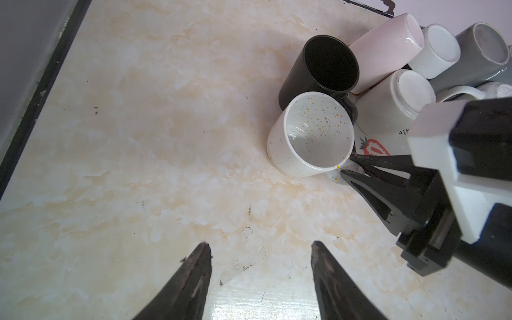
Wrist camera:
Q1. To narrow the gripper's gap from the black mug @ (335,58), is a move to the left or to the right needed?
A1. right

Q2. As pictured, are the gripper fingers to the left or the right of the handle @ (463,89)?
A2. left

